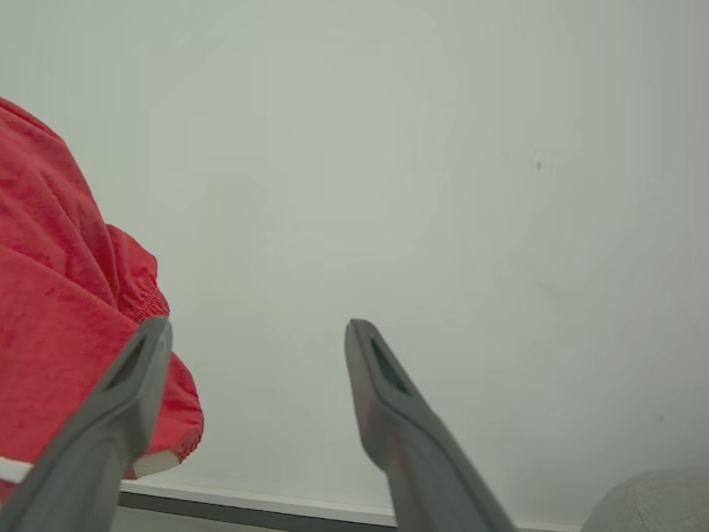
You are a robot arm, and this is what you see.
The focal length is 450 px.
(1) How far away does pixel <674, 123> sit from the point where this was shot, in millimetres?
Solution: I'd estimate 570 mm.
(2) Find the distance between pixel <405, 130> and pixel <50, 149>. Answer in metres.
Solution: Somewhere around 0.483 m.
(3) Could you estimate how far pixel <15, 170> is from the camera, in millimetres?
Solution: 162 mm or so.
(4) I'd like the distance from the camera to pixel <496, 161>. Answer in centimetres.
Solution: The camera is 60.4 cm from pixel <496, 161>.
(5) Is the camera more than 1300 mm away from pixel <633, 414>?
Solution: No.
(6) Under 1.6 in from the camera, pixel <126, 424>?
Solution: No.
